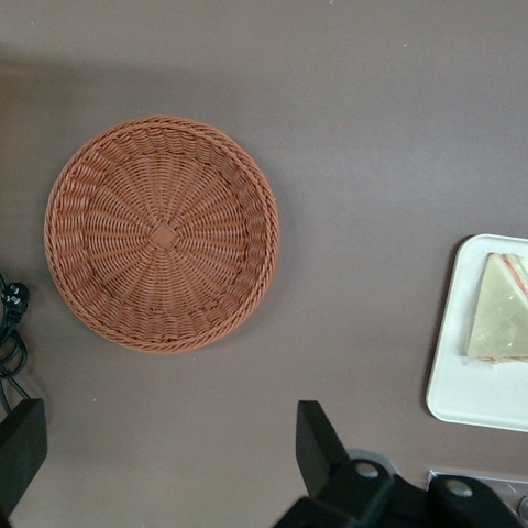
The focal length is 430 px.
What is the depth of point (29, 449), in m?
0.134
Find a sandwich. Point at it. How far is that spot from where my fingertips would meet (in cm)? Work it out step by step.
Where the fingertips would meet: pixel (174, 406), depth ≈ 16.3 cm
Sandwich: pixel (510, 310), depth ≈ 57.4 cm
Forward = object depth − fingertip depth = 57.4 − 16.3 = 41.1 cm
Right of the fingertips ≈ 42.5 cm
Down from the fingertips ≈ 0.3 cm
Straight-line distance = √(forward² + right² + down²) = √(41.1² + 42.5² + 0.3²) = 59.1 cm
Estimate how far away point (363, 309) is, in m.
0.585
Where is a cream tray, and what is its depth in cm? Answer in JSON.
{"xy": [490, 396], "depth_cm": 59.3}
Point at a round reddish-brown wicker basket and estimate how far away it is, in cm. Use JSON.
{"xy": [162, 231], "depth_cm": 56.9}
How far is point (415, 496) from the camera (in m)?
0.101
